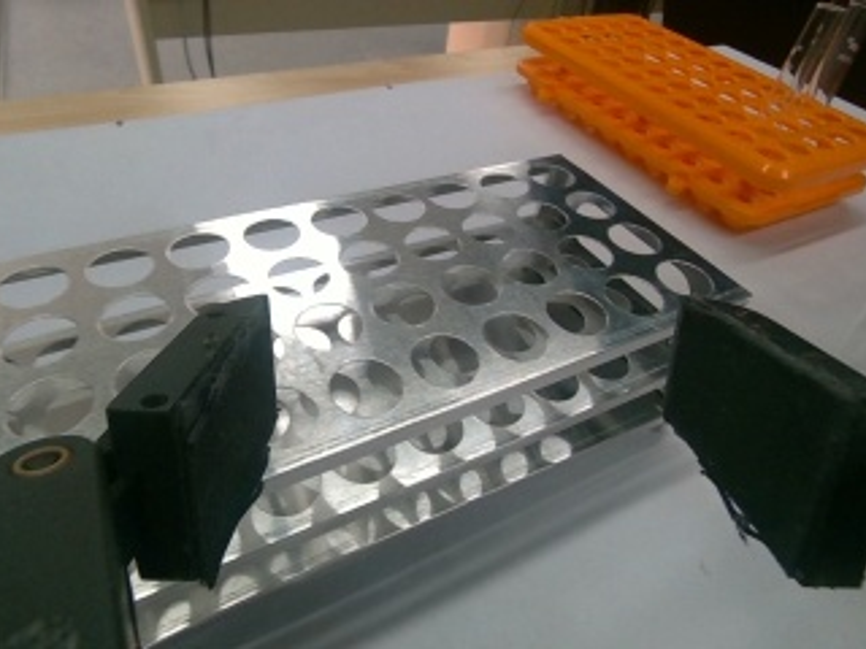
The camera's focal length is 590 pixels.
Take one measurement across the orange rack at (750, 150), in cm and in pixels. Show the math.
Real size ≈ 22.3 cm
Opposite edges: (542, 53), (843, 196)
Size in pixels = √((843 - 542)² + (196 - 53)²) = 333 px
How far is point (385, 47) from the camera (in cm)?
227.4
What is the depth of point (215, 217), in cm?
31.8
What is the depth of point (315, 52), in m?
2.17
